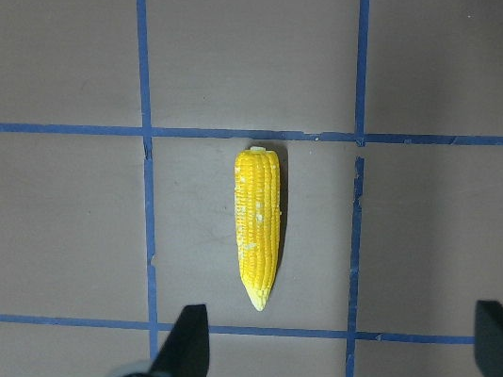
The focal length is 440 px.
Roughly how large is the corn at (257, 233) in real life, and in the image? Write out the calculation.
Actual span ~ 18.4 cm
Edge pixels: (256, 147), (259, 310)
Span in pixels = sqrt((259 - 256)**2 + (310 - 147)**2) = 163 px
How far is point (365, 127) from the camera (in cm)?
47.7
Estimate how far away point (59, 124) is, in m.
0.489
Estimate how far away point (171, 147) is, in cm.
48.9
